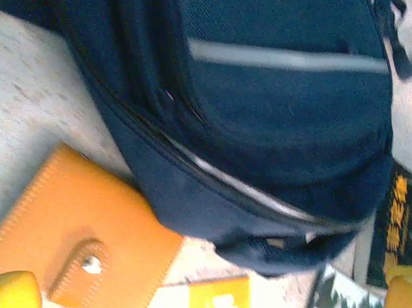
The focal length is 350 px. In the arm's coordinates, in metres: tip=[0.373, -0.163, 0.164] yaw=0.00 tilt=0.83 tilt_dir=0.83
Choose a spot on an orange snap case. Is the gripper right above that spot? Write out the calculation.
Orange snap case: pixel (77, 233)
Where the gripper would land: (76, 244)
Offset right in the picture ≈ 0.000 m
Offset up in the picture ≈ 0.006 m
Picture right, in the arm's axes = (cos(yaw), sin(yaw)) = (cos(0.00), sin(0.00)) = (1.000, 0.000)
Picture up, in the arm's axes = (-sin(yaw), cos(yaw)) = (0.000, 1.000)
Move = offset right × picture right + offset up × picture up = 0.000 × (1.000, 0.000) + 0.006 × (0.000, 1.000) = (0.000, 0.006) m
Target = tip + move = (0.373, -0.163) + (0.000, 0.006) = (0.373, -0.157) m
Distance to move = √(0.000² + 0.006²) = 0.006 m
Lined up (within 0.02 m)? 0.006 < 0.02, so yes
